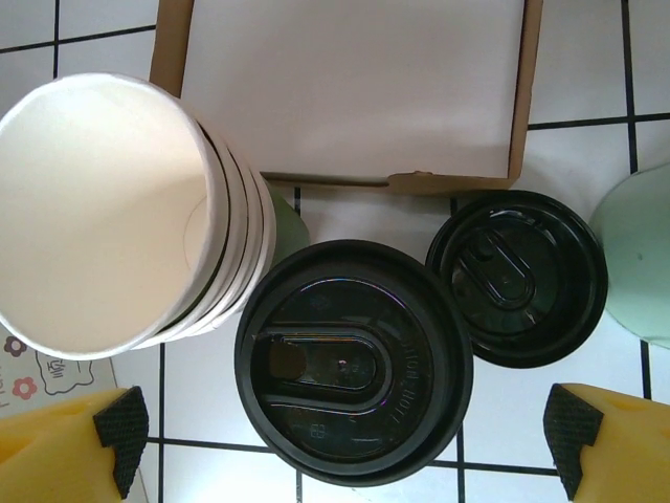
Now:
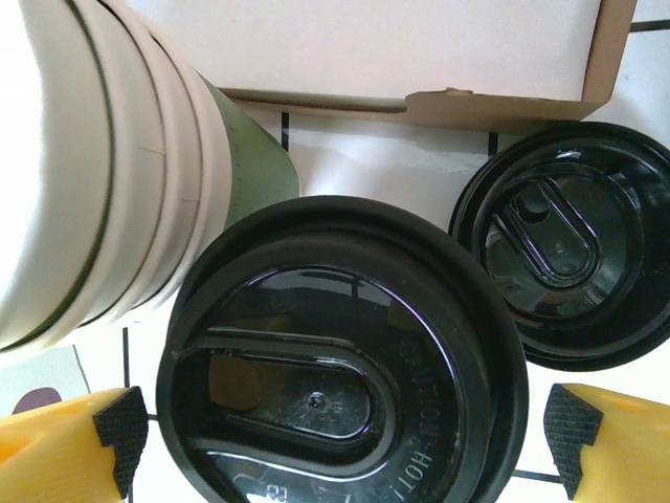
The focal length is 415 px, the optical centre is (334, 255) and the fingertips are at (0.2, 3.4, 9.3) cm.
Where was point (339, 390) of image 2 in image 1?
[356, 358]
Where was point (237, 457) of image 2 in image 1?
[290, 406]
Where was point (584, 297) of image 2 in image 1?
[527, 315]
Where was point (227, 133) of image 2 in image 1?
[272, 202]
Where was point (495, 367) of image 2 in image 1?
[453, 344]
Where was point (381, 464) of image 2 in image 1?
[383, 401]
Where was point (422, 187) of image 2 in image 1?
[403, 239]
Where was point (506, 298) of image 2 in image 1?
[469, 317]
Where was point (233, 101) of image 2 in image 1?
[267, 180]
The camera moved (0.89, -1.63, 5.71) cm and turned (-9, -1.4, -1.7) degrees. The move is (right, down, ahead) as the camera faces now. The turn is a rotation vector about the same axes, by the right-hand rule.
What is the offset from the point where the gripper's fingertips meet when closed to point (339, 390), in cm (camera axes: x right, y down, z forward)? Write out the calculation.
Same point in image 1: (356, 358)
Lens distortion: small
Without the rotation = (356, 358) rotated by (9, 1.4, 1.7) degrees = (363, 292)
Disparity in y = 292 − 390 = -98 px
Pixels from centre = 292 − 255 = 37 px
Depth = (focal length × move down − pixels from centre × move ahead) / disparity = (415 × (-1.63) − 37 × 5.71) / (-98) = (-676.45 − 211.27) / (-98) = -887.72 / (-98) = 9.1 cm
Right of the camera = (x − centre x) × depth / focal length = (339 − 334) × 9.1 / 415 = 0.1 cm
Down from the camera = (y − centre y) × depth / focal length = (390 − 255) × 9.1 / 415 = 3.0 cm
From the fingertips = (right, down, depth) − fingertips = (0.1, 3.0, 9.1) − (0.2, 3.4, 9.3) = (-0.1, -0.4, -0.2) cm
Is that point where the fingertips would close? yes
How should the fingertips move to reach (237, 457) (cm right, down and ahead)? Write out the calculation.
Same point in image 1: (290, 406)
Lens distortion: small
Without the rotation = (290, 406) rotated by (9, 1.4, 1.7) degrees = (299, 334)
Disparity in y = 334 − 457 = -123 px
Pixels from centre = 334 − 255 = 79 px
Depth = (focal length × move down − pixels from centre × move ahead) / disparity = (415 × (-1.63) − 79 × 5.71) / (-123) = (-676.45 − 451.09) / (-123) = -1127.54 / (-123) = 9.2 cm
Right of the camera = (x − centre x) × depth / focal length = (237 − 334) × 9.2 / 415 = -2.2 cm
Down from the camera = (y − centre y) × depth / focal length = (457 − 255) × 9.2 / 415 = 4.5 cm
From the fingertips = (right, down, depth) − fingertips = (-2.2, 4.5, 9.2) − (0.2, 3.4, 9.3) = (-2.4, 1.1, -0.1) cm
Is that point where the fingertips would close? maybe
